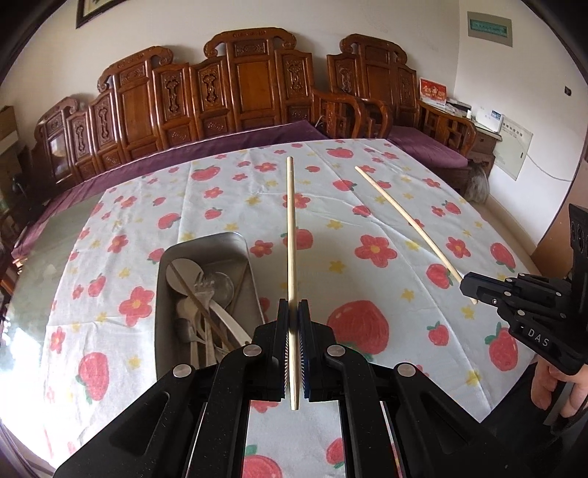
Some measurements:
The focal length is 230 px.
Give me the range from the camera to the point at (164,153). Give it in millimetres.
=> about 979 millimetres
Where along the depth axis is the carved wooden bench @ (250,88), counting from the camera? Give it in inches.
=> about 39.4 inches
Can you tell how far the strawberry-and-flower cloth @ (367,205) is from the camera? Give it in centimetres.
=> about 42.5 centimetres
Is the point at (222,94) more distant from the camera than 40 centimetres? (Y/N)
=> Y
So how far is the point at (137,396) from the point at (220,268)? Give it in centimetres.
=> about 22.1 centimetres
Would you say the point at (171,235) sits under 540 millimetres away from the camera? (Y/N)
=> Y
